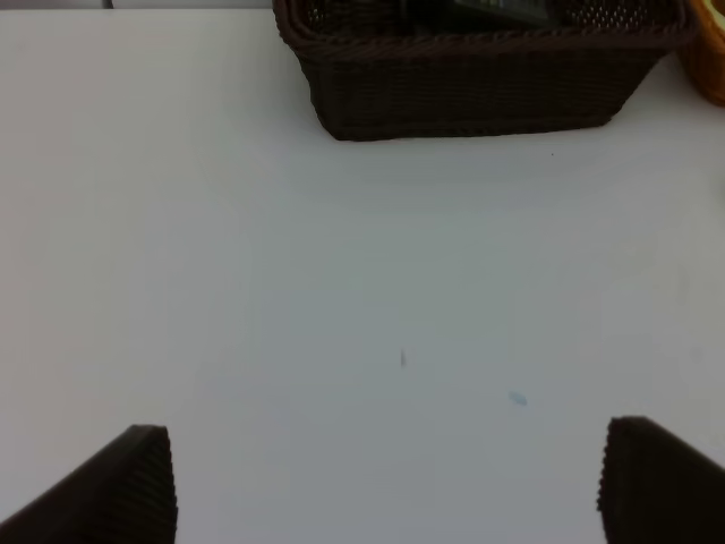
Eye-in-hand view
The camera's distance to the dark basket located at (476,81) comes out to 49.1 centimeters.
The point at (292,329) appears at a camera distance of 43.4 centimeters.
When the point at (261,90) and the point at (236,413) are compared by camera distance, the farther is the point at (261,90).
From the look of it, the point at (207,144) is 52.3 centimeters from the camera.
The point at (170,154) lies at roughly 51.4 centimeters from the camera.
